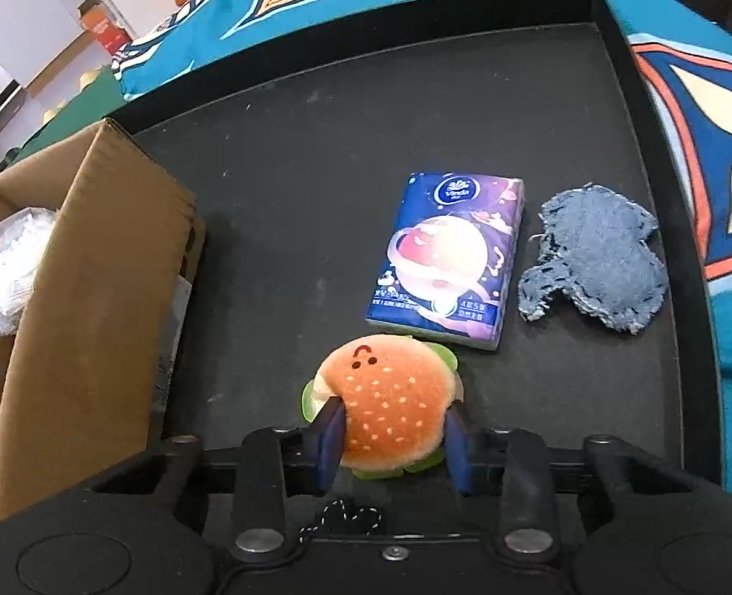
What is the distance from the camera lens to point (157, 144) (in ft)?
1.101

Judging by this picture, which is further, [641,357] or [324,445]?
[641,357]

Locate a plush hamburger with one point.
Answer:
(389, 403)

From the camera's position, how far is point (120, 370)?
18.3cm

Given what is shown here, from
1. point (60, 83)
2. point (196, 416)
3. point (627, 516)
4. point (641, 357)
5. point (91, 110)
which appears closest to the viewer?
point (627, 516)

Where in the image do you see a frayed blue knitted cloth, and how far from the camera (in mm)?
[595, 259], 159 mm

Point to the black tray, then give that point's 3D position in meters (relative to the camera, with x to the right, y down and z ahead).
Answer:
(320,139), at (-0.028, -0.094, 0.261)

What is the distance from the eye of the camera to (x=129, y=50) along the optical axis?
0.459m

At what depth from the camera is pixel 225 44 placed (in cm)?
37.6

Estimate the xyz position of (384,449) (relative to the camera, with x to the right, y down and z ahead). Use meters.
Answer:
(0.005, 0.044, 0.130)

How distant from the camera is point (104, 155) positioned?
181 mm

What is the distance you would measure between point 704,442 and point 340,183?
0.685ft

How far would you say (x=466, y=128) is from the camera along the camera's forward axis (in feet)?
0.740

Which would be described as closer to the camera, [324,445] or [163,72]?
[324,445]

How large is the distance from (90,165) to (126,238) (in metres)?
0.039

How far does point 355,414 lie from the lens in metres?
0.133

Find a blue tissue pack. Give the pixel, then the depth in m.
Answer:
(450,259), 0.175 m

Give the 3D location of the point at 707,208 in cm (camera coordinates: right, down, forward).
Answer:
(15.8, -4.2, 16.7)

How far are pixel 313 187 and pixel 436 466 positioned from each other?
0.159 m

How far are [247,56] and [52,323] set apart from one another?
0.230 metres

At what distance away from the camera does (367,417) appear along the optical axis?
132 mm
